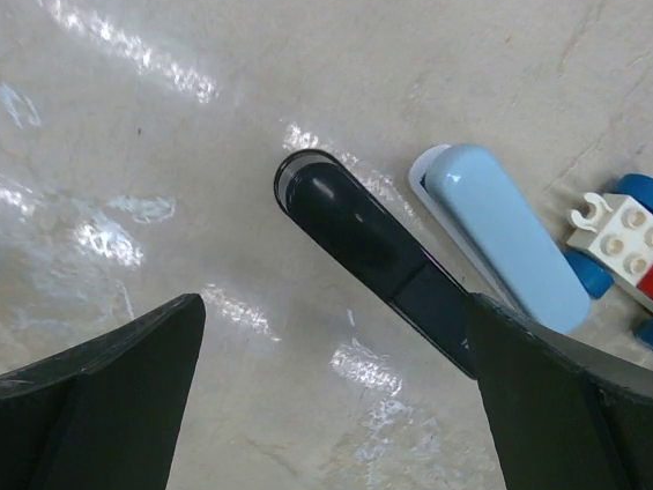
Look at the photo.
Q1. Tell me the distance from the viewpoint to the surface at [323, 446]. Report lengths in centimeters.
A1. 24.9cm

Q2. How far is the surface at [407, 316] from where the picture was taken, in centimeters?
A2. 19.2cm

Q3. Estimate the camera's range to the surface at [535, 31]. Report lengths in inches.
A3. 8.7in

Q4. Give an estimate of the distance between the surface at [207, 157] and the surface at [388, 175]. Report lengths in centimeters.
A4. 9.0cm

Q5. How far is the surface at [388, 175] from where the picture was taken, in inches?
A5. 9.0in

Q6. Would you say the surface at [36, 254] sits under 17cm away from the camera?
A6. no

